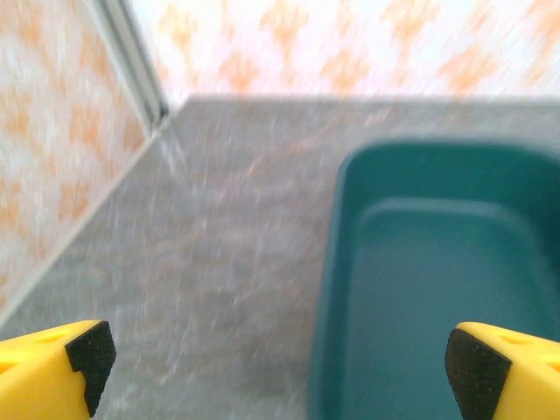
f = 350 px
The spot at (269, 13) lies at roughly four hundred seven millimetres from the camera.
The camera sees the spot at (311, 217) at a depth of three hundred thirteen millimetres.
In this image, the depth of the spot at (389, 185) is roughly two hundred eighty-nine millimetres.
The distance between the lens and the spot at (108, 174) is four hundred sixty-two millimetres.
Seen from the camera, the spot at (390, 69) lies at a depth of four hundred nineteen millimetres.
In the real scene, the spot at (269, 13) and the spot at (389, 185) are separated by two hundred sixty-six millimetres, point to point.
